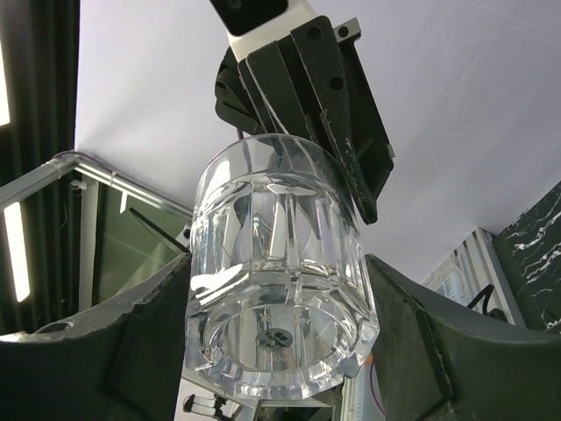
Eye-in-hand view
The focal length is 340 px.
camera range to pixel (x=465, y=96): 58.5 centimetres
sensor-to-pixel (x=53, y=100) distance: 207.0 centimetres
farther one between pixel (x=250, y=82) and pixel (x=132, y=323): pixel (x=250, y=82)
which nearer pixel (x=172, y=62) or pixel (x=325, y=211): pixel (x=325, y=211)
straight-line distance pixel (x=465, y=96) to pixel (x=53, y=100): 232.1 centimetres
